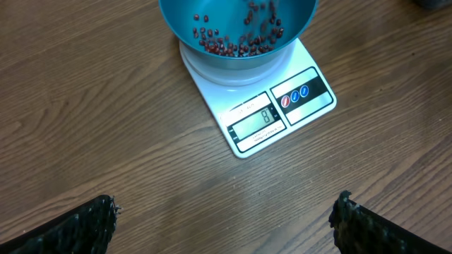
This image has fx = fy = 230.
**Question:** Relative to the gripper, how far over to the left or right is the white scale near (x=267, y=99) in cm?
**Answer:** Right: 5.2 centimeters

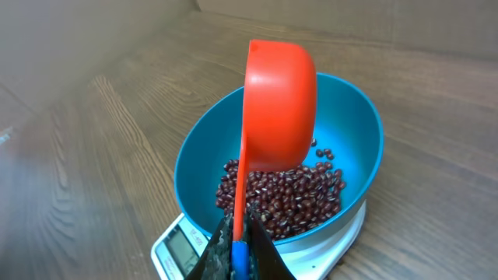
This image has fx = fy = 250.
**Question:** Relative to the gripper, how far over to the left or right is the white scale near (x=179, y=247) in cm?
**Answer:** Left: 7.2 centimeters

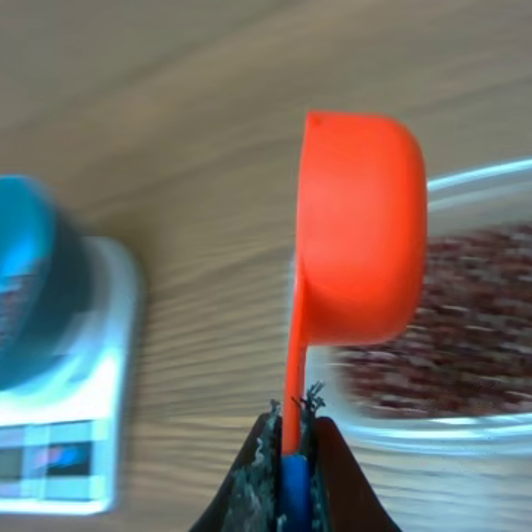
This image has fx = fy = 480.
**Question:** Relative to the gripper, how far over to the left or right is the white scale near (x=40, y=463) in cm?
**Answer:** Left: 20.3 centimeters

